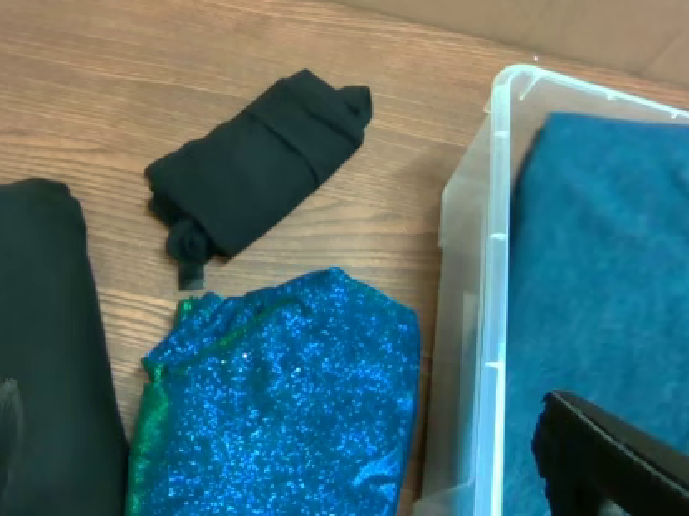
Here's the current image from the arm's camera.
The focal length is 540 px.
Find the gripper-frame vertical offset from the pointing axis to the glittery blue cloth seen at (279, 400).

Down: 6.6 inches.

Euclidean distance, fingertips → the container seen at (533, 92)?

15.1 inches.

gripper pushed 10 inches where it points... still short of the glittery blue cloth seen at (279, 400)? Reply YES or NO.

NO.

